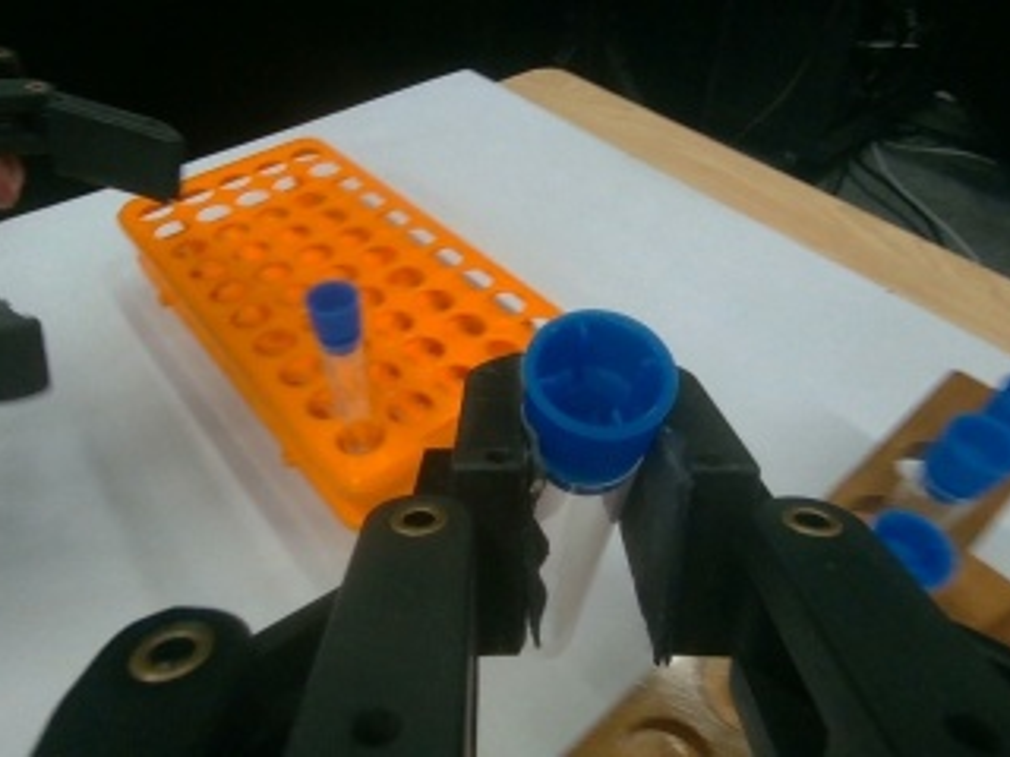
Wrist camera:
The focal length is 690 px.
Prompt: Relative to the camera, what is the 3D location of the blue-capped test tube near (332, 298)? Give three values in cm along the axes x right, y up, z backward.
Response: (-5.2, 2.4, -20.5)

